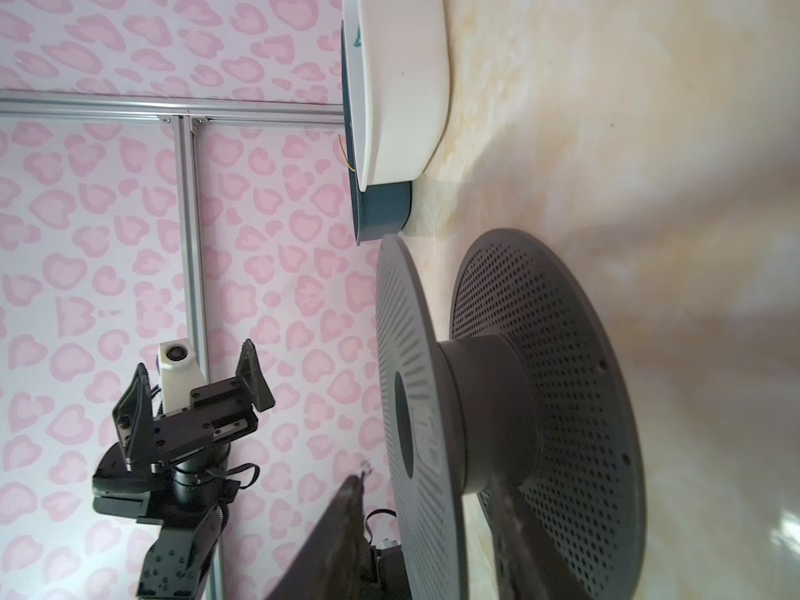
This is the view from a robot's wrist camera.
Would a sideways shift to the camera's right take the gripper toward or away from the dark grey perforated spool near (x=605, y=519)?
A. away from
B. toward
B.
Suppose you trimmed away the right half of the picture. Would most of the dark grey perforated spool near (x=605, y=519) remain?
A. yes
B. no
B.
